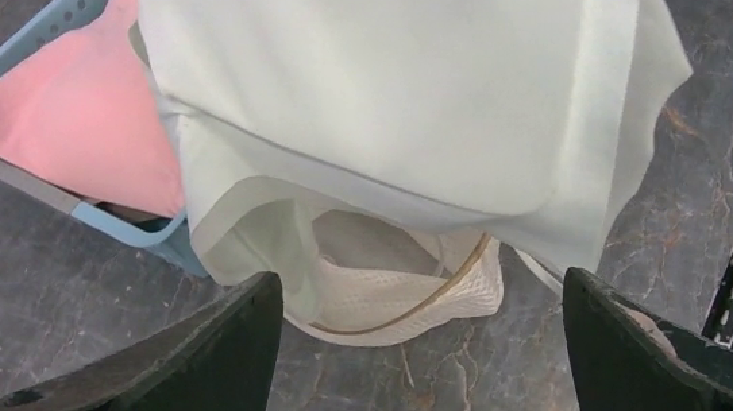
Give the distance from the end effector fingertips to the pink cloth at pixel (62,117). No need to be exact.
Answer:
33 centimeters
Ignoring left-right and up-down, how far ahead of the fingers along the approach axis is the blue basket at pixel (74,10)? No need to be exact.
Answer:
33 centimeters
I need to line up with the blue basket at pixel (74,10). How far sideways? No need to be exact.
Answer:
left by 27 centimeters
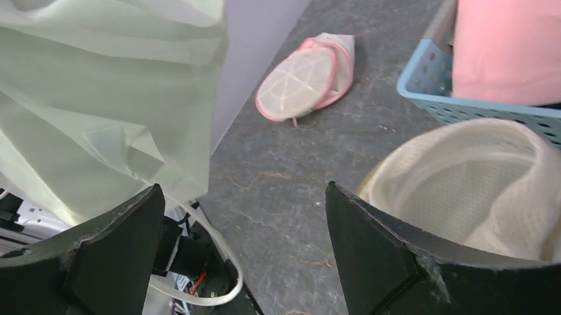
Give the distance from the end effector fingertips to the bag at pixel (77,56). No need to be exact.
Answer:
11 centimeters
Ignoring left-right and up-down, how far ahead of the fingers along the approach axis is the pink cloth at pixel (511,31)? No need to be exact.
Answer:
16 centimeters
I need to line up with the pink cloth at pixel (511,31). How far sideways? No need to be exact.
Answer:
right by 21 centimeters
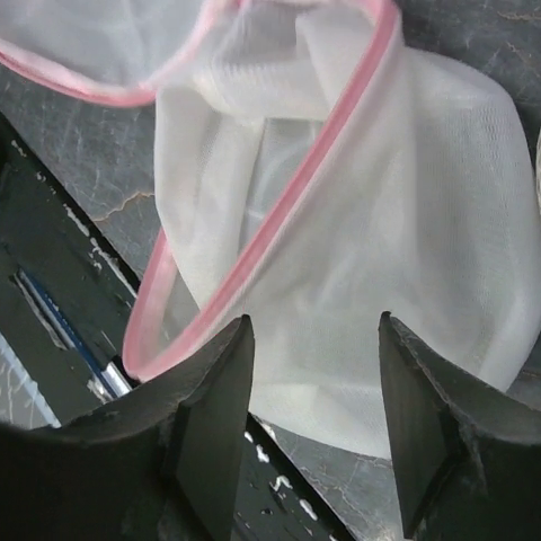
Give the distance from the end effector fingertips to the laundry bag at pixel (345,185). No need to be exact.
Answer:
6 centimeters
